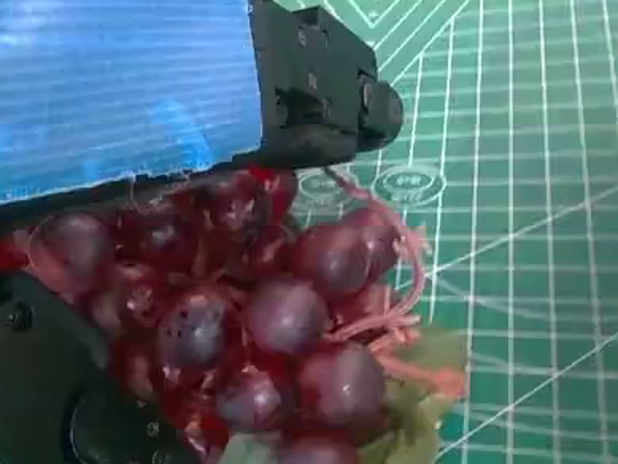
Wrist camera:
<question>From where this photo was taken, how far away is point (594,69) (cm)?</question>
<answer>21.2 centimeters</answer>
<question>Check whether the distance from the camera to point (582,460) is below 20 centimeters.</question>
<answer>Yes</answer>
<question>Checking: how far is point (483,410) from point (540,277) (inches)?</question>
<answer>1.6 inches</answer>
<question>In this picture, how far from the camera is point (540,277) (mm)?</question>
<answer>166 millimeters</answer>
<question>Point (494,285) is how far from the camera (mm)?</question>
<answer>168 millimeters</answer>
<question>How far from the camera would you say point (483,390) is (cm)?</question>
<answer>14.9 centimeters</answer>
